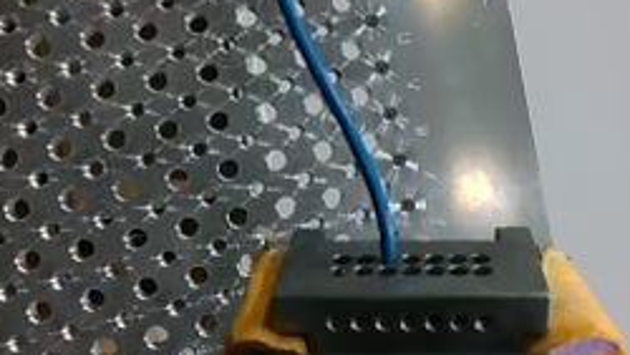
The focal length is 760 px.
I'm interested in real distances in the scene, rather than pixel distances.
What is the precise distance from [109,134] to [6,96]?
0.04 metres

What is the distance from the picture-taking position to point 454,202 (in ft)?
1.06

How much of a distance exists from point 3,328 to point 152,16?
134 millimetres

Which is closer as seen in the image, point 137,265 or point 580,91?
point 137,265

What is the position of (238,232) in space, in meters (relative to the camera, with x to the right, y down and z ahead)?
(-0.031, 0.023, 0.315)

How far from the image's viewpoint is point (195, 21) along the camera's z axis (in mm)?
316

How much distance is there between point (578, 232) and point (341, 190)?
0.367 ft

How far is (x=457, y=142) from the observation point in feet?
1.06

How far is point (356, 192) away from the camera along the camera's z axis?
318 mm

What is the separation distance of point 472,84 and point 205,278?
13.9 cm

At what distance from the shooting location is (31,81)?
12.11 inches

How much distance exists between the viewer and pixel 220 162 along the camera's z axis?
0.31 metres

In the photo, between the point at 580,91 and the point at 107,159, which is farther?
the point at 580,91

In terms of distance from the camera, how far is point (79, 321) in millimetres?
310

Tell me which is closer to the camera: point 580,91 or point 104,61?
point 104,61

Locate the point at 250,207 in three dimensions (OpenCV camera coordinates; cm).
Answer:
(-2.6, 1.2, 31.5)

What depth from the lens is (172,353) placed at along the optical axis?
1.026 ft
